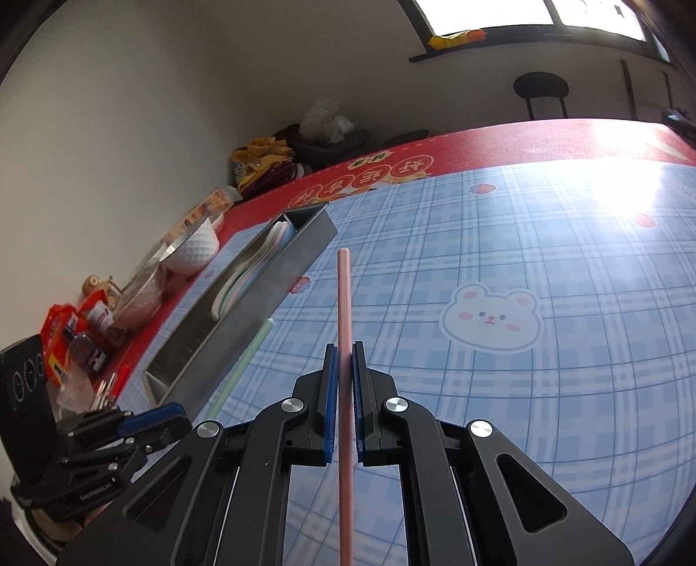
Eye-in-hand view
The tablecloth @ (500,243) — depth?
186 millimetres.
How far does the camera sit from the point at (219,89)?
892 millimetres.
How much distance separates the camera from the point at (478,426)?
64 millimetres.
